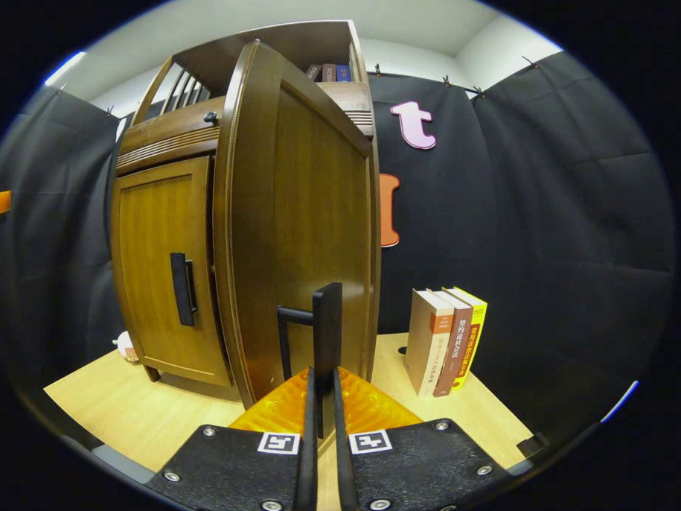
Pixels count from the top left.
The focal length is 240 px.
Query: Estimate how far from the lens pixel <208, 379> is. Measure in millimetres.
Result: 422 millimetres.
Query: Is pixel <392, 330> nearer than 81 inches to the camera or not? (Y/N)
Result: Y.
